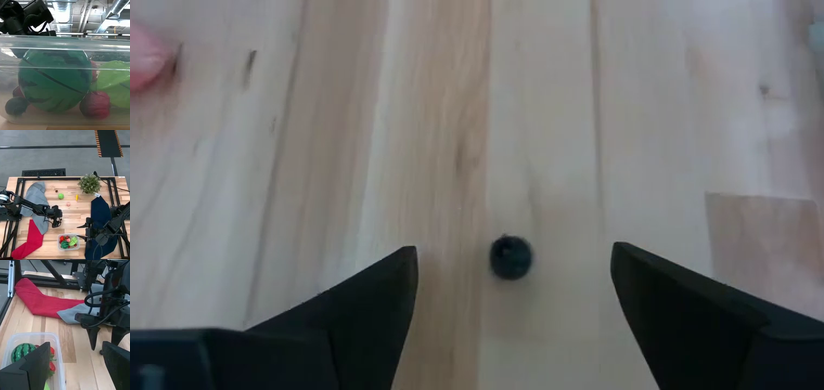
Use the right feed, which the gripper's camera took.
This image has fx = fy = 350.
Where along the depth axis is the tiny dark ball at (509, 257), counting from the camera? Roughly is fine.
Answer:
5 in
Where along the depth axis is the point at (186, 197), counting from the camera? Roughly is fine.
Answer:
5 in
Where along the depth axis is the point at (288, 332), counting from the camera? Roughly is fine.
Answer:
2 in
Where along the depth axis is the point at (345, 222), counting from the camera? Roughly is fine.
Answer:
5 in
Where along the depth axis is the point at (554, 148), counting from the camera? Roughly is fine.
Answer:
5 in
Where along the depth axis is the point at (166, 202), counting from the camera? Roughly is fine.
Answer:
5 in
